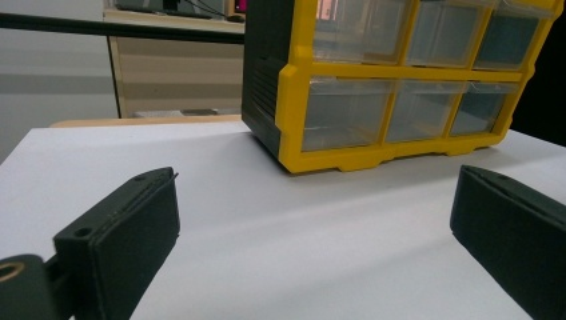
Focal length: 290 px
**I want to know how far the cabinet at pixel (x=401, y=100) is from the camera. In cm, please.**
It's about 34.6 cm away.

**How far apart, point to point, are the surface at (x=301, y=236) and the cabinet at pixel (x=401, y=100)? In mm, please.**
Close to 217 mm.

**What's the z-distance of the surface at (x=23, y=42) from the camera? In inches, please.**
Roughly 42.7 in.

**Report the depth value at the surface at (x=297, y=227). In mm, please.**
Maybe 238 mm.

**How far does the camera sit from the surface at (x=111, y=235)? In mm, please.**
About 61 mm.

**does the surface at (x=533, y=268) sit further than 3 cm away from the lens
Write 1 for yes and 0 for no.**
1

